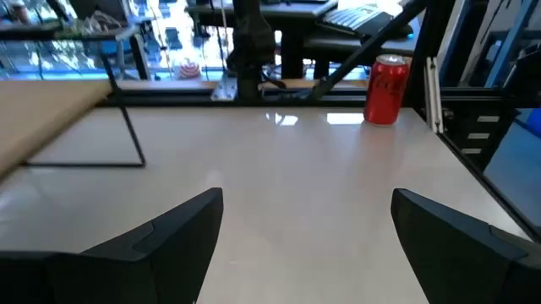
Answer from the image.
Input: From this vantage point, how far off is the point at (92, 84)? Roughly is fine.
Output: 0.33 metres from the camera.
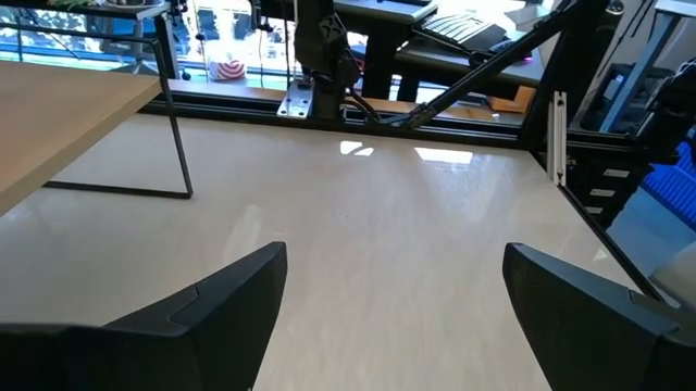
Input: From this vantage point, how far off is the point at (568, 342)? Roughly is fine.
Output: 0.08 metres from the camera.
